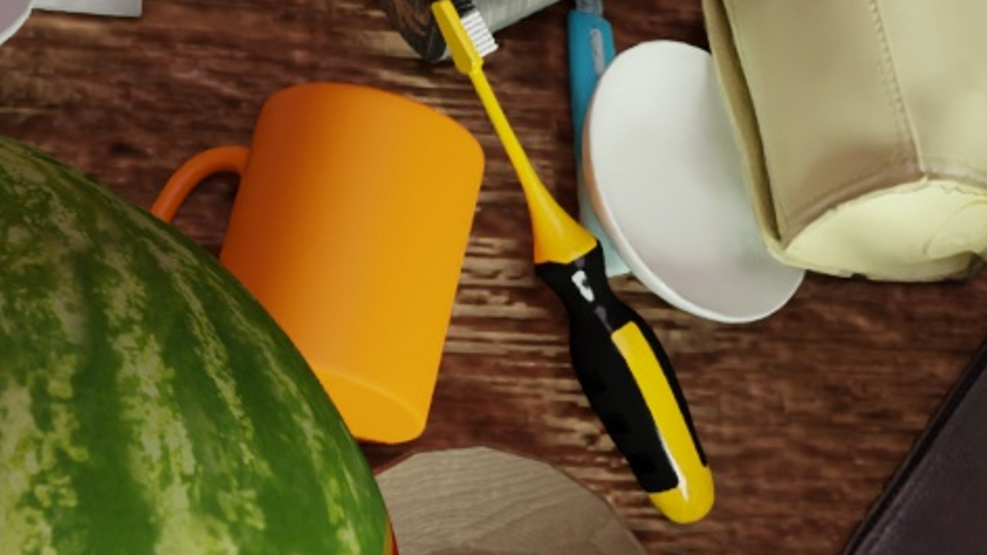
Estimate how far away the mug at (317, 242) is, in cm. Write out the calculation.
Opposite edges: (184, 162), (424, 430)
Real size: about 11.9 cm
Size in the image = sqrt((424 - 184)^2 + (430 - 162)^2) = 360 px
Focal length: about 1910 px
Depth = focal length * real size / size in the image = 1910 * 11.9 / 360 = 63.1 cm
